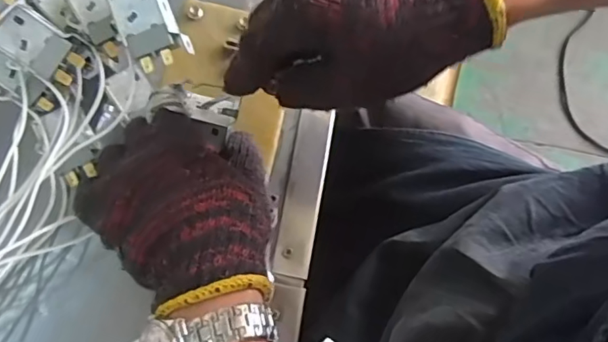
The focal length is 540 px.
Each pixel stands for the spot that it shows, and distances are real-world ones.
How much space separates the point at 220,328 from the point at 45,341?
0.16 metres

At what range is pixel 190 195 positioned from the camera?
0.29 metres

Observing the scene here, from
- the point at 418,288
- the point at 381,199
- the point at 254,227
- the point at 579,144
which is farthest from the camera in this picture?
the point at 579,144

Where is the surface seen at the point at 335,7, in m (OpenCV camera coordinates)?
(0.015, -0.080, 0.261)

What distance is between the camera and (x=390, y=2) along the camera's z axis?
0.26 m

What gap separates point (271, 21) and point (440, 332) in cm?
23.3

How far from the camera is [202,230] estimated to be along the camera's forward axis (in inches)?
11.24

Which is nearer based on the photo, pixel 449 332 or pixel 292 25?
pixel 292 25

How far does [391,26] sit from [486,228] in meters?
0.21

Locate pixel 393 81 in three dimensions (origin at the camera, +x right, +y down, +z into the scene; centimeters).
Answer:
(4.6, -4.6, 27.8)

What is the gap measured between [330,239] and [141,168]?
29.4 centimetres

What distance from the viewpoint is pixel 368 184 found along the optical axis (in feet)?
1.68

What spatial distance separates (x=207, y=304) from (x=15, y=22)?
8.54 inches

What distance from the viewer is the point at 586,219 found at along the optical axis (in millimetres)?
400

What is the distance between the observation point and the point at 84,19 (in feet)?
1.13

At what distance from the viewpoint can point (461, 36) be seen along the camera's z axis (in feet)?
0.88

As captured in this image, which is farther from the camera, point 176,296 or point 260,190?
point 260,190

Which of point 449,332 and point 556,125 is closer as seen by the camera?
point 449,332

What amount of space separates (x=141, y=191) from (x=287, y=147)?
0.446 feet

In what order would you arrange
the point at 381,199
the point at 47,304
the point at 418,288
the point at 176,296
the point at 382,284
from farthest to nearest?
1. the point at 381,199
2. the point at 382,284
3. the point at 418,288
4. the point at 47,304
5. the point at 176,296

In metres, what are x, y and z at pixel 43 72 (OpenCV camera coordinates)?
(-0.168, -0.063, 0.336)

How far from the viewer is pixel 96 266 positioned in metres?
0.38

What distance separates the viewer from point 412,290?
0.42m
